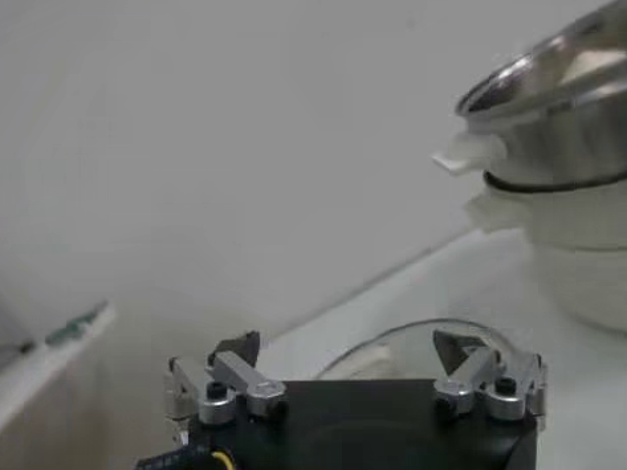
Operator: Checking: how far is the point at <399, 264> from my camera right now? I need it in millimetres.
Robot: 725 mm
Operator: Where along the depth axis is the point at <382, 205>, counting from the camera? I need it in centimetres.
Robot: 69.9 cm
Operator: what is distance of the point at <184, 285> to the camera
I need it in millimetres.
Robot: 748 mm
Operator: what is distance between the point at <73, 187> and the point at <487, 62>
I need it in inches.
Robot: 26.2 in
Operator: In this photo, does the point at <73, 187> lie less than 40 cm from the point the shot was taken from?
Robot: no
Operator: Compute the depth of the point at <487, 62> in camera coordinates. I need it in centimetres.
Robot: 63.3 cm
